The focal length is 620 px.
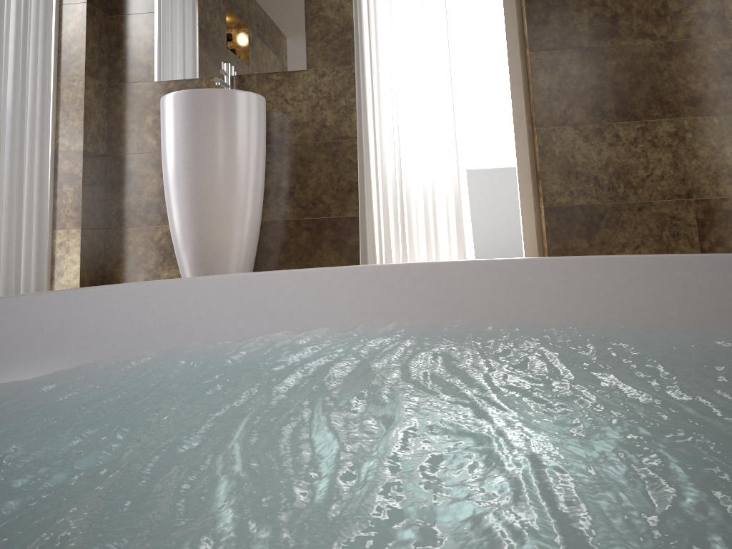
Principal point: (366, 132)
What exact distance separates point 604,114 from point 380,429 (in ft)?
7.84

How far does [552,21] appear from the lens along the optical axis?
113 inches

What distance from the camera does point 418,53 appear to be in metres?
2.89

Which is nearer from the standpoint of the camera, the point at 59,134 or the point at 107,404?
the point at 107,404

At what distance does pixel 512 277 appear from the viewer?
1.40 metres

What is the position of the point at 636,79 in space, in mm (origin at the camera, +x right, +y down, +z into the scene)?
(1220, -238, 2786)

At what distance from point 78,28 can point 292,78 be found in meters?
1.04

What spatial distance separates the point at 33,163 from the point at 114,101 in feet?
2.36

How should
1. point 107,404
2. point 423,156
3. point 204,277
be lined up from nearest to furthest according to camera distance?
point 107,404 < point 204,277 < point 423,156

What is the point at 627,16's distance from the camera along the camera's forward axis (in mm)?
2833

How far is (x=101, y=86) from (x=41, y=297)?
2.15 metres

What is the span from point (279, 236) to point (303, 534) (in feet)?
8.15

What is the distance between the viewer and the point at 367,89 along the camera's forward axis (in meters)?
2.92

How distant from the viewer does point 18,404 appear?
0.80 meters

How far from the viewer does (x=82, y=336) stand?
108 cm

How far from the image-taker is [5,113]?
2.28 m

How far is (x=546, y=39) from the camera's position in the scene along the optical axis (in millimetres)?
2863

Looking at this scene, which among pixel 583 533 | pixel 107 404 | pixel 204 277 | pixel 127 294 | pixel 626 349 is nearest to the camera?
pixel 583 533

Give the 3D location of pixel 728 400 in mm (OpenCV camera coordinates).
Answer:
(418, 309, 712)

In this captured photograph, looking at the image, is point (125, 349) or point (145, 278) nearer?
point (125, 349)

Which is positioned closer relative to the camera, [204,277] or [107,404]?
[107,404]

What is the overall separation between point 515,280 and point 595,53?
1740 mm

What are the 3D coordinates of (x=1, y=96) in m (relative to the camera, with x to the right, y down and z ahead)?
(-1.33, -0.13, 2.25)
